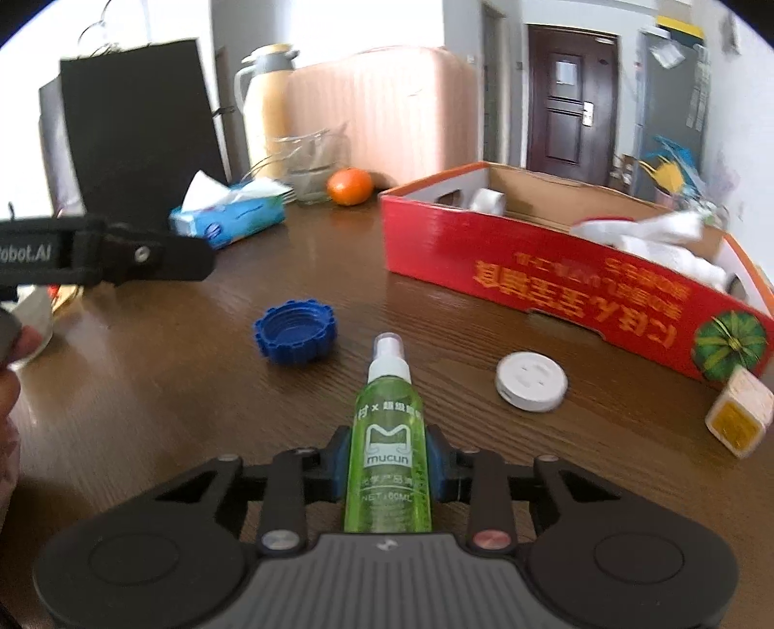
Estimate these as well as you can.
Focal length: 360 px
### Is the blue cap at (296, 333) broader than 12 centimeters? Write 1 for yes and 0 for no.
0

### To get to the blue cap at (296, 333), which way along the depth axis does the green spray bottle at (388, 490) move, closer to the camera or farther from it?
farther

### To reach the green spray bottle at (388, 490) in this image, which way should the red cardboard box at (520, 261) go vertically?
down

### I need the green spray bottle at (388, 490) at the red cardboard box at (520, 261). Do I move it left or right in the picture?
right

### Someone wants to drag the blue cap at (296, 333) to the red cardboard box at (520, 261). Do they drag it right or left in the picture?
right

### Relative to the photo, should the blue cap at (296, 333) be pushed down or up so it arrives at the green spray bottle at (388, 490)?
down

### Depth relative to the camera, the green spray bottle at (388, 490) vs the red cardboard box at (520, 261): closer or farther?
closer

